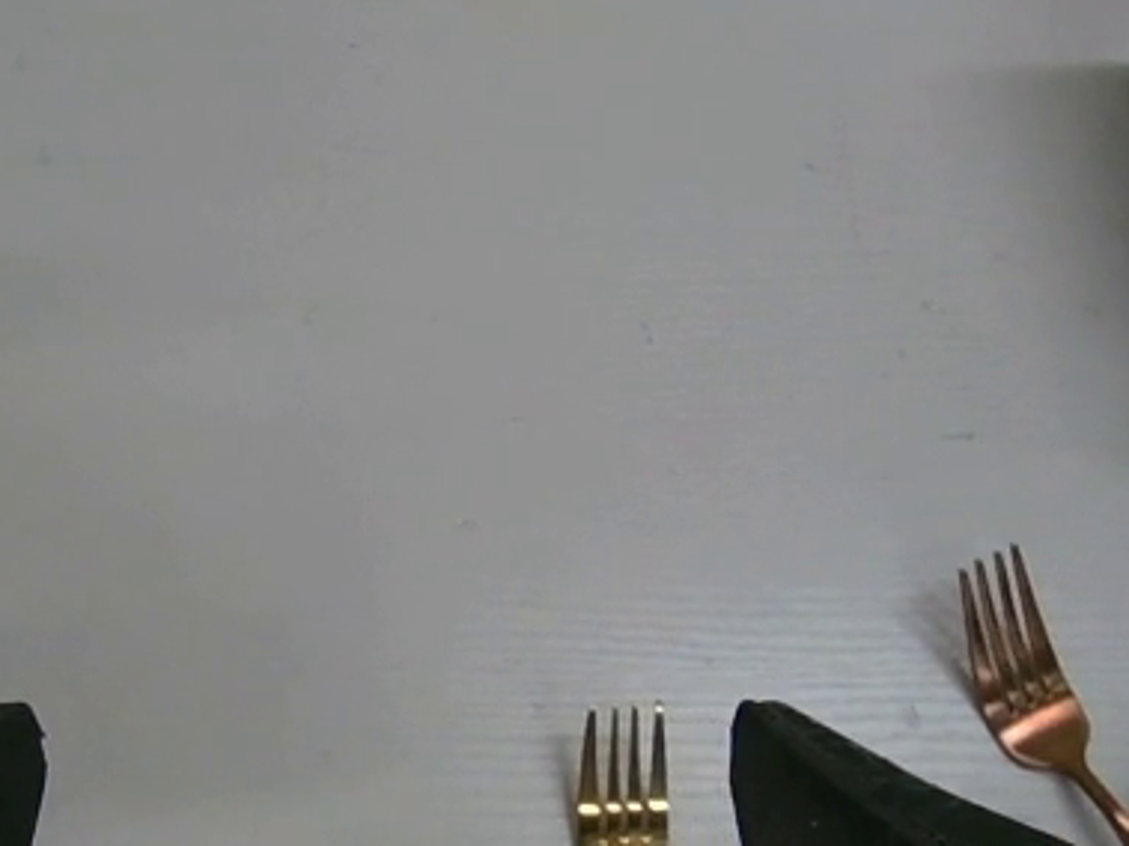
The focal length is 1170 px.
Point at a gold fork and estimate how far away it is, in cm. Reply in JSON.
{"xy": [1032, 710], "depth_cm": 31.4}
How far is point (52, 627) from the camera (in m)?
0.310
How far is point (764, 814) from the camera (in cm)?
13.7
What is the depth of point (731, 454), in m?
0.337
